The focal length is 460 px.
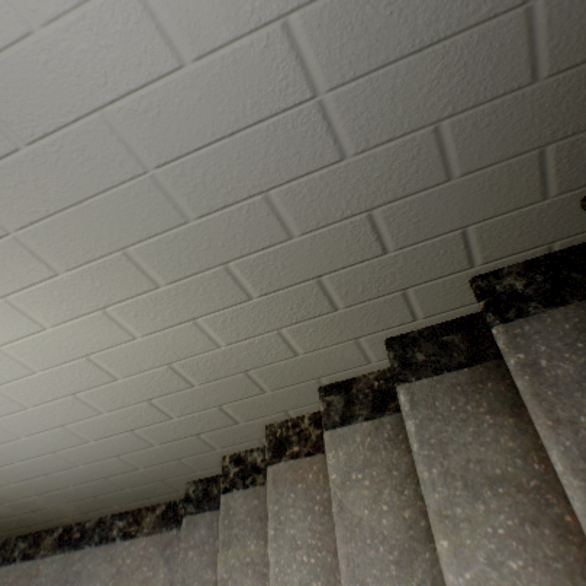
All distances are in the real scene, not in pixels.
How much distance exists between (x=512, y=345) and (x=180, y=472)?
1673 millimetres

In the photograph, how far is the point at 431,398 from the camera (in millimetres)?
1380

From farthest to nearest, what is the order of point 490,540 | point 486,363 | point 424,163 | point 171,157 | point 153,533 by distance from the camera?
point 153,533
point 486,363
point 490,540
point 424,163
point 171,157

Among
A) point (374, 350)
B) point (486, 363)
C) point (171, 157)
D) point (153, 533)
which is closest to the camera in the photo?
point (171, 157)

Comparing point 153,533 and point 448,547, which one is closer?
point 448,547

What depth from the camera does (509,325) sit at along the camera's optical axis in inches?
47.9

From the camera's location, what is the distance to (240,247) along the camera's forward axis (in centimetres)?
118

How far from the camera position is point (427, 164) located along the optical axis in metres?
1.02

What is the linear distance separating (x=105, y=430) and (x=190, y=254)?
3.51 ft

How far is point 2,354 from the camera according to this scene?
1.47 m

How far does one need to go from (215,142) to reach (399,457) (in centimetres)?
110

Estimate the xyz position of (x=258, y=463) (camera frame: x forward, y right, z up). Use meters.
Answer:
(2.08, -0.15, -0.70)

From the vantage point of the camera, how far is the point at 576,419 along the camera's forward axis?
105 centimetres

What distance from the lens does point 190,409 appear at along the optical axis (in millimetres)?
1822

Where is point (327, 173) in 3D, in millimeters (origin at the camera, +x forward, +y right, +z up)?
(1021, 75, 274)

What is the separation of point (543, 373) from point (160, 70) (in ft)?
3.48

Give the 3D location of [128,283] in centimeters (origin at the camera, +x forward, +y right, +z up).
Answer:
(126, -45, 3)

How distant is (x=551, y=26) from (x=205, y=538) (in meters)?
2.24

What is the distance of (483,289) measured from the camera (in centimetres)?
130

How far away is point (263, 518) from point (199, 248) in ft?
4.10

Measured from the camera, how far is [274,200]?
1072mm

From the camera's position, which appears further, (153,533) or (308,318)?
(153,533)

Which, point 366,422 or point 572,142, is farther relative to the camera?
point 366,422
